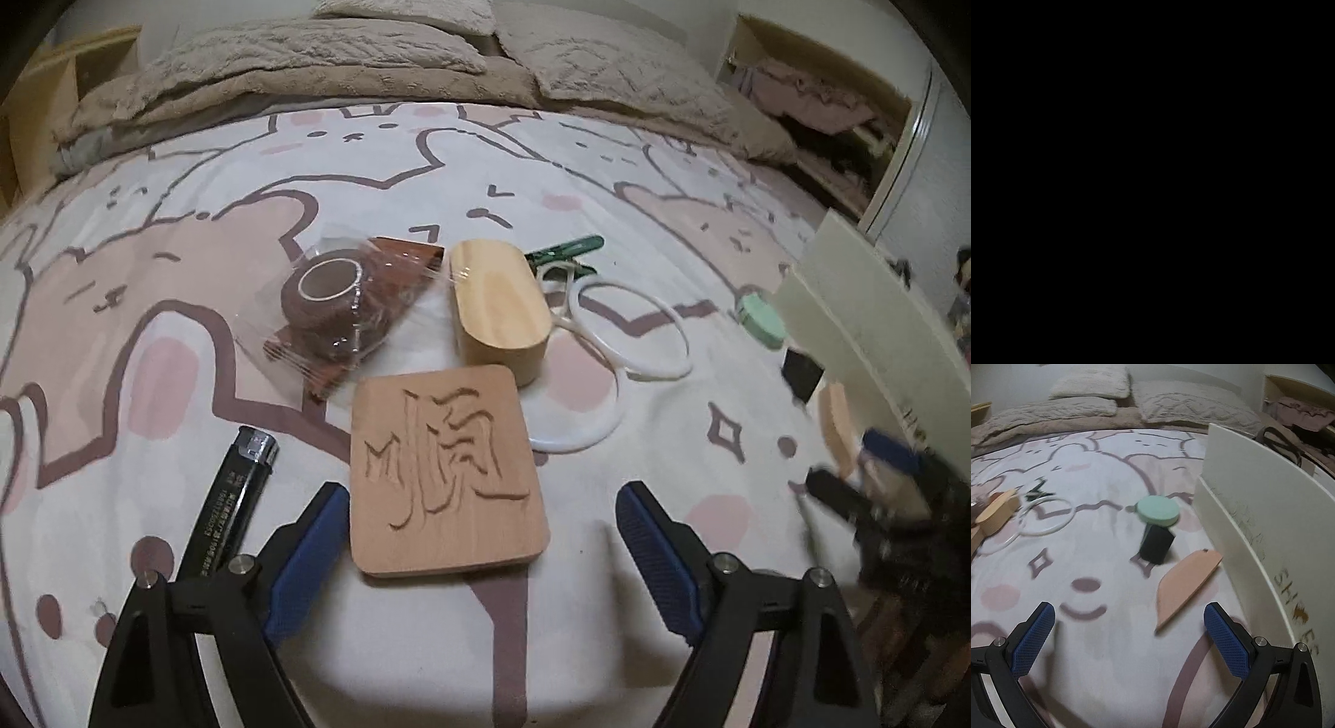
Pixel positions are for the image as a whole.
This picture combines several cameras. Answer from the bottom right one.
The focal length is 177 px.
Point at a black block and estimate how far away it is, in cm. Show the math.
Pixel: (1155, 546)
Endpoints: (1149, 563), (1162, 526)
Span in the image = √((1162 - 1149)² + (563 - 526)²) = 39 px
True span ≈ 3.4 cm
Depth = focal length · true span / span in the image = 177 · 3.4 / 39 = 15.4 cm
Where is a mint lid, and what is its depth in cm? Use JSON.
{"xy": [1158, 510], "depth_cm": 19.3}
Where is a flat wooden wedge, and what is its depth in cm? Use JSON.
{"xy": [1186, 582], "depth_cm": 12.6}
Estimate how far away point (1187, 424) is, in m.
0.568
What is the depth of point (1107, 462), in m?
0.306
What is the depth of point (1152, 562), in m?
0.155
